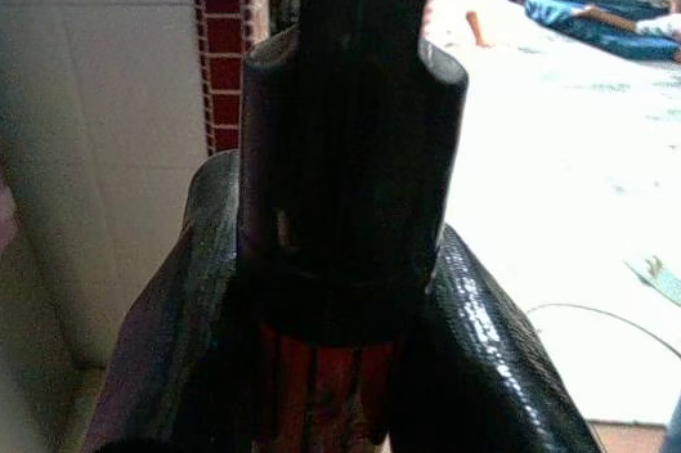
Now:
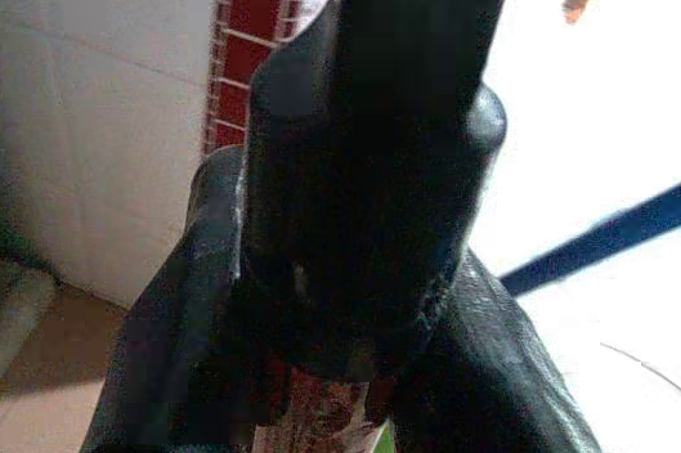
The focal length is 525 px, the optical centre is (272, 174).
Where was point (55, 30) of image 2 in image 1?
[105, 158]
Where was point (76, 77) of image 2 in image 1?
[122, 187]
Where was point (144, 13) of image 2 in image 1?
[165, 130]
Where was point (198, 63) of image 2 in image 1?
[204, 152]
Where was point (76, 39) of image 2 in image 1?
[120, 160]
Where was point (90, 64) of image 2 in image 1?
[131, 175]
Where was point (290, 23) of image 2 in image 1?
hidden
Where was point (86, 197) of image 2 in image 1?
[135, 281]
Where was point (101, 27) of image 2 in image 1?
[137, 148]
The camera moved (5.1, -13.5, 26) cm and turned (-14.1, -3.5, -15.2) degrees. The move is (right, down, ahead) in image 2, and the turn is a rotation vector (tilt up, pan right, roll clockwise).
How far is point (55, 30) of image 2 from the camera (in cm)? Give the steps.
Match in image 1: (105, 158)
Lens distortion: small
Corrected for the turn = (105, 158) rotated by (14.1, 3.5, 15.2) degrees = (160, -13)
Shift in x = 160 - 55 = 105 px
Pixels from centre = 160 - 272 = -112 px
Depth = (focal length · move right - pixels from centre · move ahead) / shift = (525 · 5.1 - (-112) · 26) / 105 = (2677.5 - (-2912)) / 105 = 5589.5 / 105 = 53.2 cm
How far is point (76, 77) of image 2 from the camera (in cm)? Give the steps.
Match in image 1: (122, 187)
Lens distortion: small
Corrected for the turn = (122, 187) rotated by (14.1, 3.5, 15.2) degrees = (171, 21)
Shift in x = 171 - 76 = 95 px
Pixels from centre = 171 - 272 = -101 px
Depth = (focal length · move right - pixels from centre · move ahead) / shift = (525 · 5.1 - (-101) · 26) / 95 = (2677.5 - (-2626)) / 95 = 5303.5 / 95 = 55.8 cm
